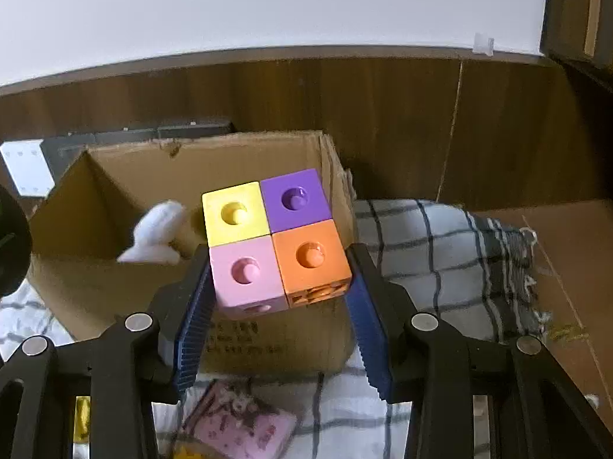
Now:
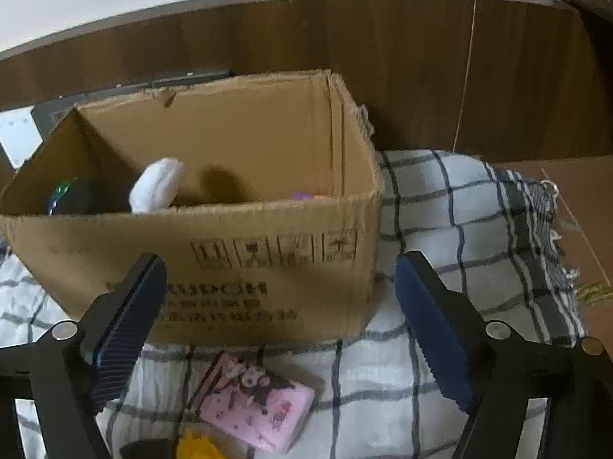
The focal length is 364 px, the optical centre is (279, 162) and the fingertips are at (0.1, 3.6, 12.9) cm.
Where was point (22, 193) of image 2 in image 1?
[41, 226]
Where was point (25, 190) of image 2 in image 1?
[43, 223]
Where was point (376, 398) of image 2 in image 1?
[352, 426]
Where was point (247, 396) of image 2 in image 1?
[237, 419]
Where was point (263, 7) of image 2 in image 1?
[263, 65]
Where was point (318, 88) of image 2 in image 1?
[311, 148]
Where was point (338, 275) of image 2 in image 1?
[321, 316]
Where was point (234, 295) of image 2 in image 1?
[229, 331]
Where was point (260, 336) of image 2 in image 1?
[250, 367]
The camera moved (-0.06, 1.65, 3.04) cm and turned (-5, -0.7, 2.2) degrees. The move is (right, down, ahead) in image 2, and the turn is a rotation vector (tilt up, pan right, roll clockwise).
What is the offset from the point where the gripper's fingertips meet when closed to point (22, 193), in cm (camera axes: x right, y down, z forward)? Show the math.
Match in image 1: (41, 226)
Lens distortion: too large to triangulate
Estimated depth ≈ 20.6 cm
Right of the camera ≈ -17.9 cm
Down from the camera ≈ 2.2 cm
Offset = (right, down, depth) − fingertips = (-17.9, 2.2, 20.6) − (0.1, 3.6, 12.9) = (-18.0, -1.4, 7.7) cm
Would the fingertips close on that exact spot? no
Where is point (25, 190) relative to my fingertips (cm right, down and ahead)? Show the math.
Match in image 1: (43, 223)
Lens distortion: too large to triangulate
Estimated depth ≈ 21.0 cm
Right of the camera ≈ -18.0 cm
Down from the camera ≈ 2.0 cm
Offset = (right, down, depth) − fingertips = (-18.0, 2.0, 21.0) − (0.1, 3.6, 12.9) = (-18.1, -1.6, 8.1) cm
Would the fingertips close on that exact spot? no
